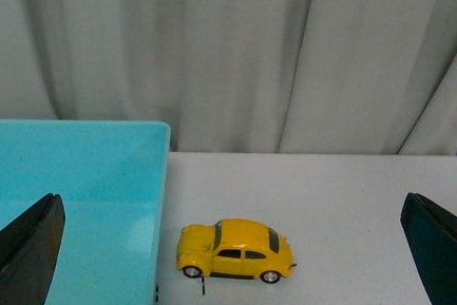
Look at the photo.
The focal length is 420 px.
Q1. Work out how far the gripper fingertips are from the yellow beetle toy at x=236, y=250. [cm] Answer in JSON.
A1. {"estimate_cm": 28.3}

